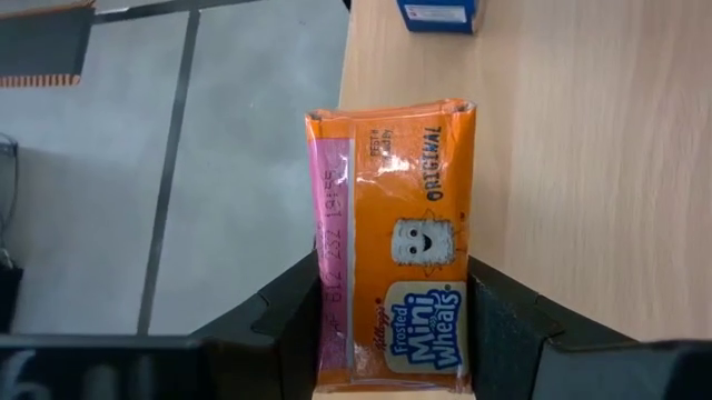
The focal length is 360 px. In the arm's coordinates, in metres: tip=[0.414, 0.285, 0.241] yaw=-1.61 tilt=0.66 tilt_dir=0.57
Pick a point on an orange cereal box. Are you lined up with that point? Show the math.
Orange cereal box: at (392, 155)
Going straight down, the gripper lands at: (391, 265)
Gap right in the image ≈ 0.012 m
Gap up in the image ≈ 0.023 m
Image right, in the arm's axes = (cos(yaw), sin(yaw)) = (cos(-1.61), sin(-1.61)) = (-0.039, -0.999)
Image up, in the arm's axes = (-sin(yaw), cos(yaw)) = (0.999, -0.039)
Move = gap right · image right + gap up · image up = 0.012 · (-0.039, -0.999) + 0.023 · (0.999, -0.039) = (0.023, -0.013) m
Target = tip + move = (0.414, 0.285) + (0.023, -0.013) = (0.437, 0.272) m
Distance to move = √(0.023² + (-0.013)²) = 0.026 m
Lined up (within 0.02 m)? 0.026 ≥ 0.02, so no
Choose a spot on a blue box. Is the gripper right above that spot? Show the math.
Blue box: at (448, 20)
Going straight down, the gripper lands at: (391, 265)
Gap right in the image ≈ 0.010 m
Gap up in the image ≈ 0.134 m
Image right, in the arm's axes = (cos(yaw), sin(yaw)) = (cos(-1.61), sin(-1.61)) = (-0.039, -0.999)
Image up, in the arm's axes = (-sin(yaw), cos(yaw)) = (0.999, -0.039)
Move = gap right · image right + gap up · image up = 0.010 · (-0.039, -0.999) + 0.134 · (0.999, -0.039) = (0.133, -0.015) m
Target = tip + move = (0.414, 0.285) + (0.133, -0.015) = (0.547, 0.270) m
Distance to move = √(0.133² + (-0.015)²) = 0.134 m
Lined up (within 0.02 m)? 0.134 ≥ 0.02, so no
